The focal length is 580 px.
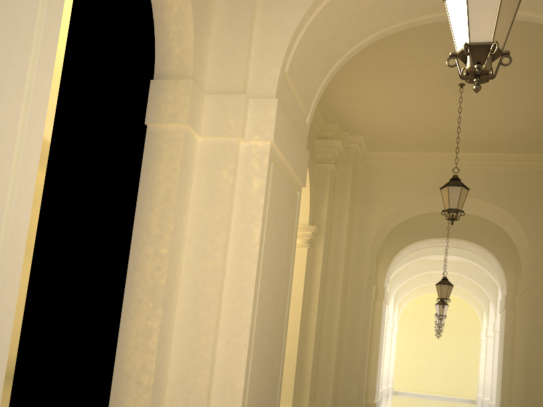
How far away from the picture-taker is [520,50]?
30.5 ft

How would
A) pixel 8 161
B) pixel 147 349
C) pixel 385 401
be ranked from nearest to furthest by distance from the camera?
1. pixel 8 161
2. pixel 147 349
3. pixel 385 401

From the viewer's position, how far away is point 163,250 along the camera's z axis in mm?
5265

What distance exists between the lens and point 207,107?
584cm

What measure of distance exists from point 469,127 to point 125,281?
9.10 m

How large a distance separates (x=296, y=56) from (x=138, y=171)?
2.03 m

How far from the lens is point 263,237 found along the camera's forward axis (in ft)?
18.5

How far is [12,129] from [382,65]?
339 inches

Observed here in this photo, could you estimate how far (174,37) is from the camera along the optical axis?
5743 mm

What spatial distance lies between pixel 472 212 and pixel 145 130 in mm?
10974

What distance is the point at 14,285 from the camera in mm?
2360

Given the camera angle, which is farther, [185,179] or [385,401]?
[385,401]

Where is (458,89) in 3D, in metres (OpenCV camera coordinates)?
(3.37, -2.02, 10.74)

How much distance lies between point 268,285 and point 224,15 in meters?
2.72

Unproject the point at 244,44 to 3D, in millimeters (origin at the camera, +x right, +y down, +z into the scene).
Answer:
(-255, -1537, 5964)

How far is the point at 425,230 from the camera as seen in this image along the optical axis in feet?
59.0

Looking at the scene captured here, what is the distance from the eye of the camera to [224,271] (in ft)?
17.9

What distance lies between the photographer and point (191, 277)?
545cm

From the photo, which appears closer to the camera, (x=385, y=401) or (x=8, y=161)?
(x=8, y=161)

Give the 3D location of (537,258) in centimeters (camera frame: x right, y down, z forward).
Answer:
(589, 121, 1268)

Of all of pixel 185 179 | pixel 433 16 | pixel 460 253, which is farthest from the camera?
pixel 460 253

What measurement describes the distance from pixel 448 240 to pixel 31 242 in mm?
13332
